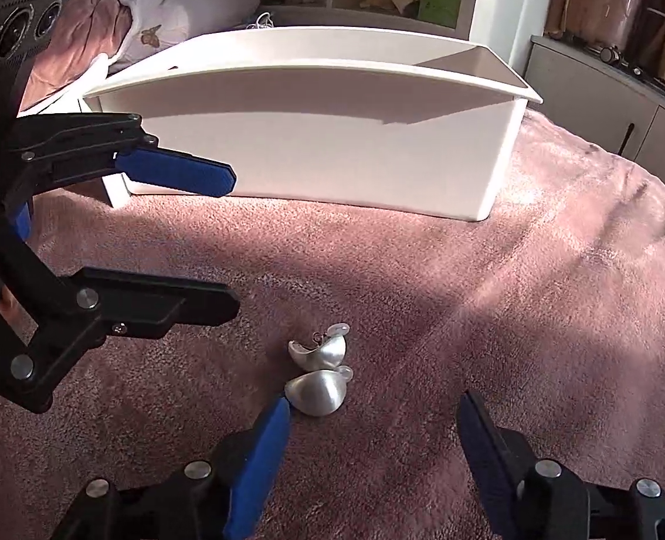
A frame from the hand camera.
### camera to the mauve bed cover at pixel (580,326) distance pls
6.0 in

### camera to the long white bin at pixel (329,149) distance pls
8.3 in

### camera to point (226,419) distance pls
5.3 in

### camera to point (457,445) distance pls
4.7 in

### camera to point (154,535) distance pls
2.2 in

